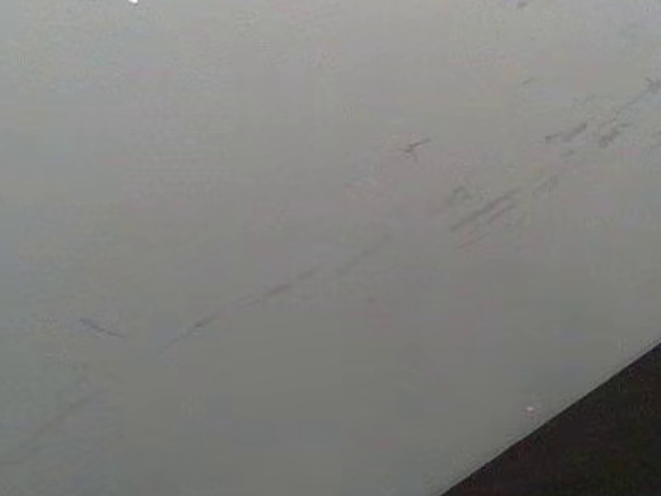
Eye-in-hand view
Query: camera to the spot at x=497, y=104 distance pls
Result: 41.7 centimetres or so.
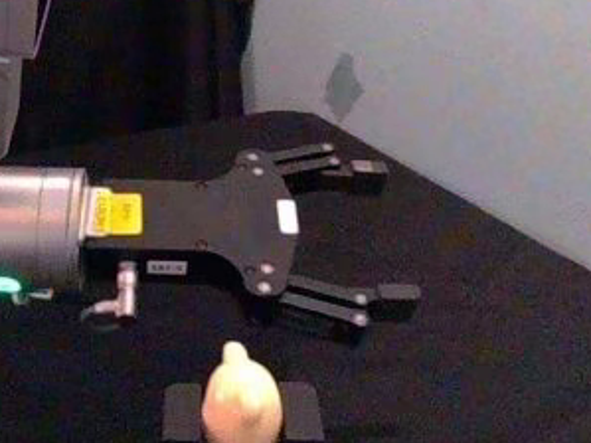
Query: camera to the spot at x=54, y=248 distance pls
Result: 32.7 centimetres or so.
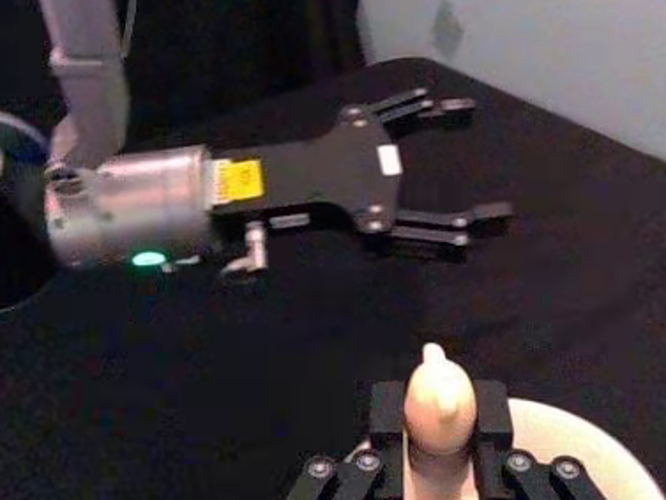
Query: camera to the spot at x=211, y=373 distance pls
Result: 45.4 centimetres or so.
